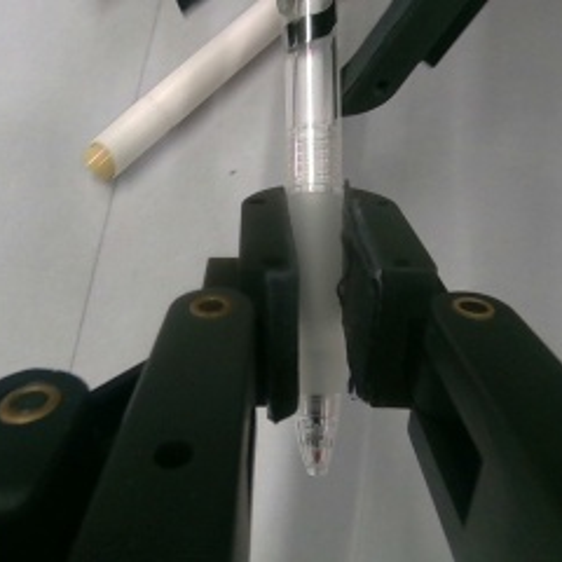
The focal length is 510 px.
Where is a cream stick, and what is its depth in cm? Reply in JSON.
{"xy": [181, 90], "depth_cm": 15.8}
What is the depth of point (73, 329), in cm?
15.3
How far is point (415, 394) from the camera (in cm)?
7.9
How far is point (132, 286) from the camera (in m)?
0.156
